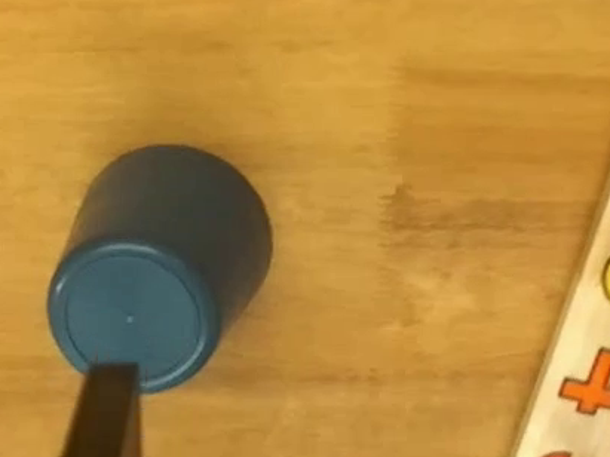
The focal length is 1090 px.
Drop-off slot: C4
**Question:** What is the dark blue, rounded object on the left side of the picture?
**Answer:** It looks like a plastic cup turned upside down.

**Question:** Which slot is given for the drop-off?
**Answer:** C4

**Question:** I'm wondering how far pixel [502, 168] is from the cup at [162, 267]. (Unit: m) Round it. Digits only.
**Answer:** 0.14

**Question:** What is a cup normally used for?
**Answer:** Holding drinks

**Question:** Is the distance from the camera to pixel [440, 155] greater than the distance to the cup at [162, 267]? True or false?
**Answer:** true

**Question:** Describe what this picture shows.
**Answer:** A dark blue cup sits upside down on a wooden surface, with part of a pale board bearing colourful shapes at the right edge and a blurry dark gripper part at the bottom left.

